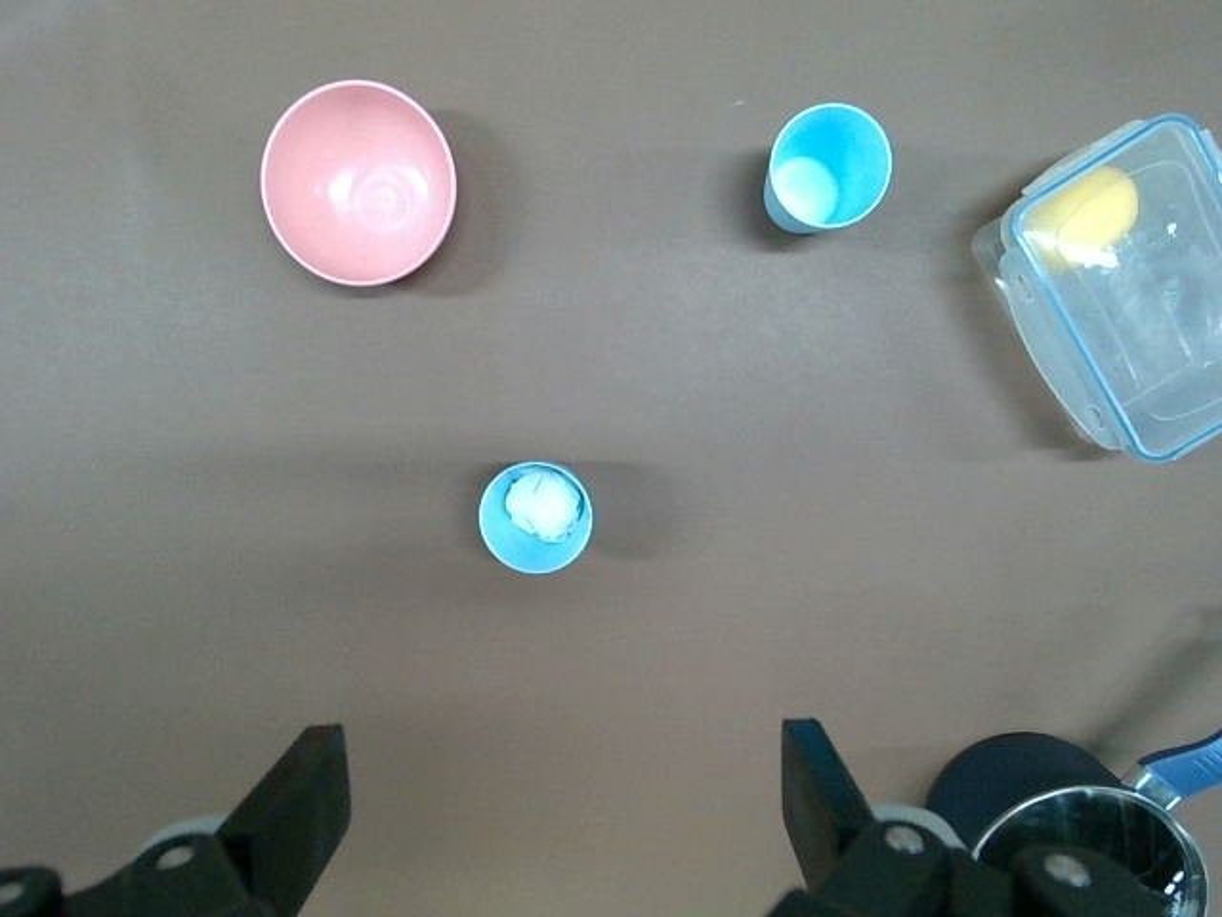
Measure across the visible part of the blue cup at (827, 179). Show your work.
Actual size ≈ 8.6 cm
Opposite edges: (827, 104), (827, 228)
Size in the image = 228 - 104 = 124 px
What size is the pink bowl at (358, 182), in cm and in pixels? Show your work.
Actual size ≈ 13.6 cm
Opposite edges: (358, 81), (358, 285)
Size in the image = 285 - 81 = 204 px
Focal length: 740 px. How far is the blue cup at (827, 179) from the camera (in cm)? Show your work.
Depth = focal length * actual size / size in the image = 740 * 8.6 / 124 = 51.3 cm
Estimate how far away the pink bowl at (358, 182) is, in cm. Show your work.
Depth = focal length * actual size / size in the image = 740 * 13.6 / 204 = 49.3 cm
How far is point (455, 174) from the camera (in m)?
0.550
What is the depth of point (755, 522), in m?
0.577
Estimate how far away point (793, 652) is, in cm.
59.0
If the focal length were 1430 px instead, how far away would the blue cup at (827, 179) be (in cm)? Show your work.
Depth = focal length * actual size / size in the image = 1430 * 8.6 / 124 = 99.2 cm
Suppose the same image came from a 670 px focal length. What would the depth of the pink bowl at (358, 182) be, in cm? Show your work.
Depth = focal length * actual size / size in the image = 670 * 13.6 / 204 = 44.7 cm
